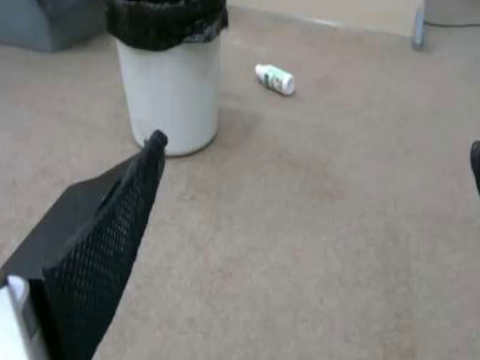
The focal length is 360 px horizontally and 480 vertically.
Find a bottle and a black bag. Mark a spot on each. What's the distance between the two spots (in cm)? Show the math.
Bottle: pixel (276, 79), depth ≈ 105.5 cm
Black bag: pixel (161, 13), depth ≈ 64.9 cm
Offset in the image plane ≈ 19.2 cm
Depth offset = 105.5 − 64.9 = 40.6 cm
Straight-line distance = √(offset in the image plane² + depth offset²) = √(19.2² + 40.6²) = 44.9 cm
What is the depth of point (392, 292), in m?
0.565
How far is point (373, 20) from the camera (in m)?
1.633
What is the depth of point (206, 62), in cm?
75.1
